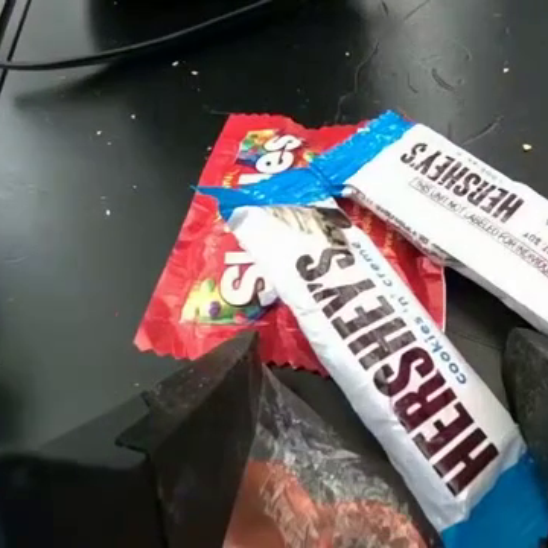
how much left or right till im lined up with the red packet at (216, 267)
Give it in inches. left: 1.8 inches
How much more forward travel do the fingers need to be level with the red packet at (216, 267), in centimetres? 2.8 centimetres
